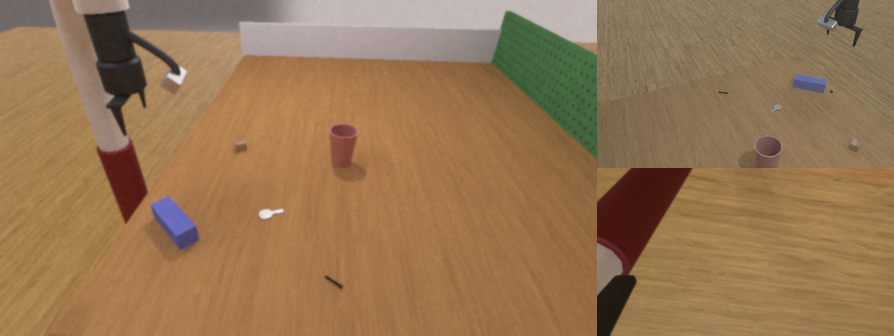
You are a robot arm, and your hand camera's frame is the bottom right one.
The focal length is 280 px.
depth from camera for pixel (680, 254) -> 1.50 m
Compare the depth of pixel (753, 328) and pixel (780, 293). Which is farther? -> Pixel (753, 328)
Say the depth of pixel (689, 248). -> 1.46 m
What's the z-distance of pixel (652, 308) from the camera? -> 1.84 m
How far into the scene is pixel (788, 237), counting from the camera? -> 1.34 m
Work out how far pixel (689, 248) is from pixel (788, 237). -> 0.51 m
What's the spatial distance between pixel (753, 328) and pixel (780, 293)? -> 0.42 m
